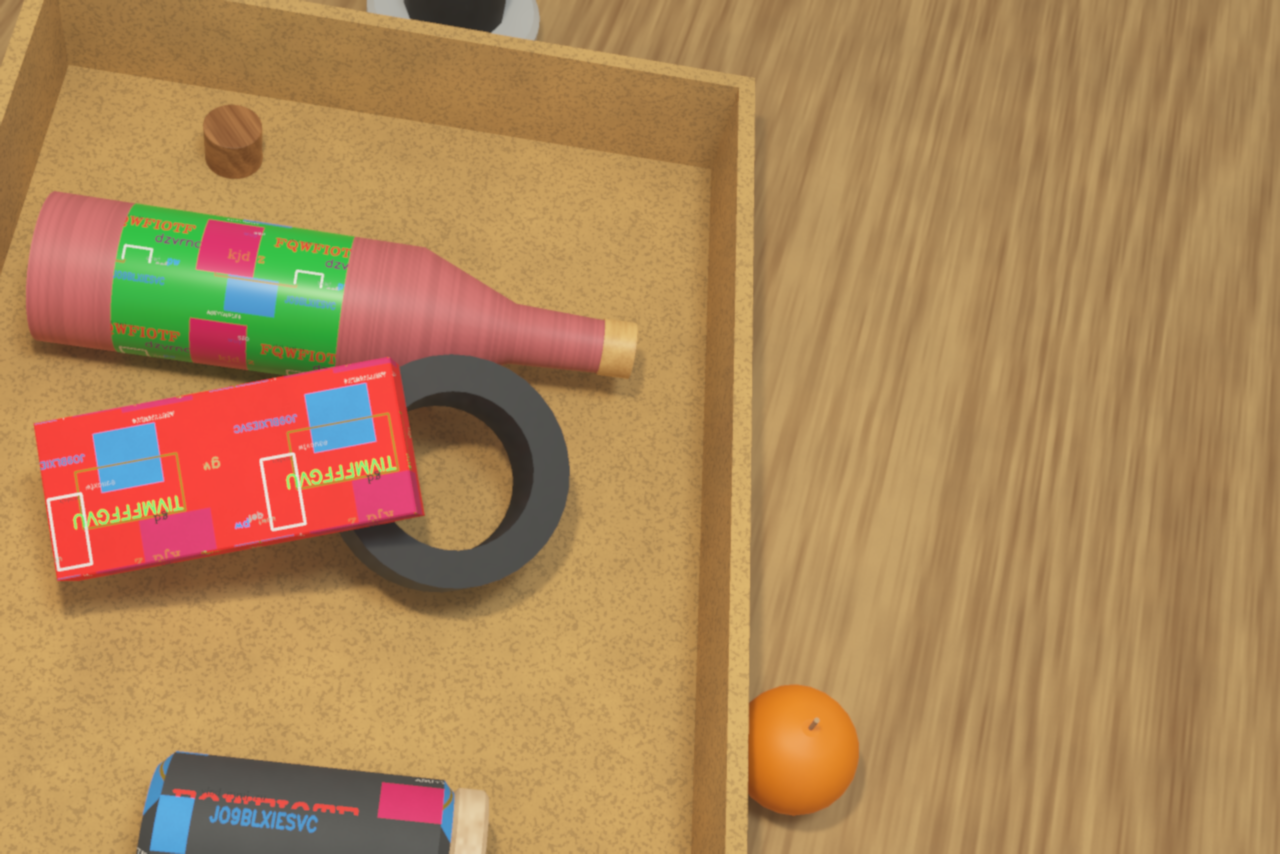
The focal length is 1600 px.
Q: Between the box located at x=228, y=469 and the cylinder located at x=233, y=141, how much farther out is the latter, in mm?
A: 170 millimeters
Q: How far back is point x=377, y=125 relative to the bottle located at x=280, y=296, as seen by the camera, in mm?
A: 159 millimeters
Q: Could you estimate how far point x=159, y=287 is from the camera, in mm?
A: 781 millimeters
Q: Estimate depth: point x=812, y=358. [mm]
A: 922 millimeters
Q: Which object, point x=315, y=584 or point x=699, y=5, has more distance to the camera?
A: point x=699, y=5
Q: Would you say point x=1127, y=801 sits under 2000 millimeters away from the camera?
A: yep
Q: Looking at this photo, what's the depth of point x=1231, y=707, in mm?
A: 853 millimeters
